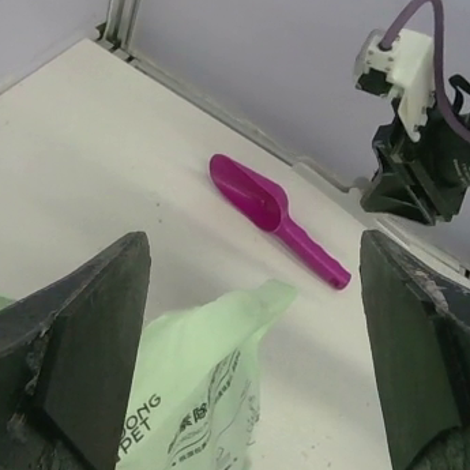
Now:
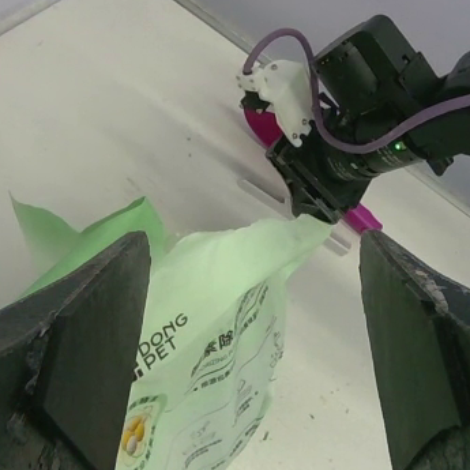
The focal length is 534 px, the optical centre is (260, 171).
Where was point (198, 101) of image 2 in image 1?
[165, 166]
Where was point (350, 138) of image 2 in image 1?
moved
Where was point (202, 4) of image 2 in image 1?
[165, 69]
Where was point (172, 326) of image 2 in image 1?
[146, 407]
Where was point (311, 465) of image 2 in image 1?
out of view
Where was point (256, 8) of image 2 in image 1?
[217, 71]
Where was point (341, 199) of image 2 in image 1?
moved
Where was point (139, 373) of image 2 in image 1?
[116, 459]
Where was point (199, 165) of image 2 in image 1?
[170, 229]
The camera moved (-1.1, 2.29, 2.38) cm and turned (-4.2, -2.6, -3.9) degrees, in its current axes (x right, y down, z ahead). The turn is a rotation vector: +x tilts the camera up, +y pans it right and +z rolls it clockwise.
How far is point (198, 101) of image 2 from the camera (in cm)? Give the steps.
Same point in image 1: (165, 166)
Lens distortion: small
Without the rotation = (165, 166) rotated by (4.2, 2.6, 3.9) degrees = (191, 121)
Shift in y = 121 - 101 = 20 px
Pixels from centre = 121 - 171 = -50 px
Depth = (focal length · move down - pixels from centre · move ahead) / shift = (534 · 2.29 - (-50) · 2.38) / 20 = (1222.86 - (-119)) / 20 = 1341.86 / 20 = 67.1 cm
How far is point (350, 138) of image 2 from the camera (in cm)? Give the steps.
Same point in image 1: it moved, so can't triangulate
Depth by eye ≈ 44.1 cm
